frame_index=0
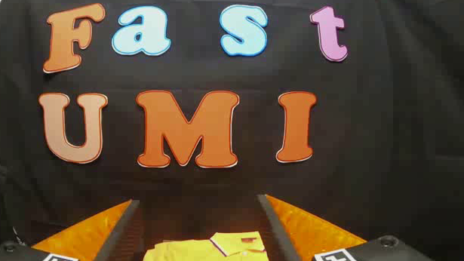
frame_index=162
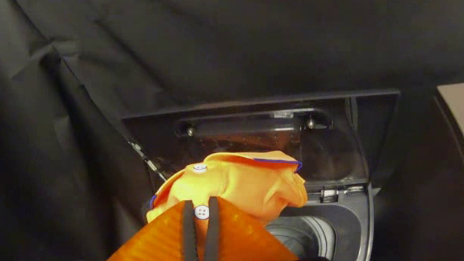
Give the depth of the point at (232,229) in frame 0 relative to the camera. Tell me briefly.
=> 91.6 centimeters from the camera.
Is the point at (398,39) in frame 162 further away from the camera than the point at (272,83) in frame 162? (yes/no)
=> No
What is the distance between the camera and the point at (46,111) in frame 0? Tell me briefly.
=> Somewhere near 78.0 centimeters.
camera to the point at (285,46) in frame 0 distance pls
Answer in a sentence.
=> That's 91.9 centimeters.
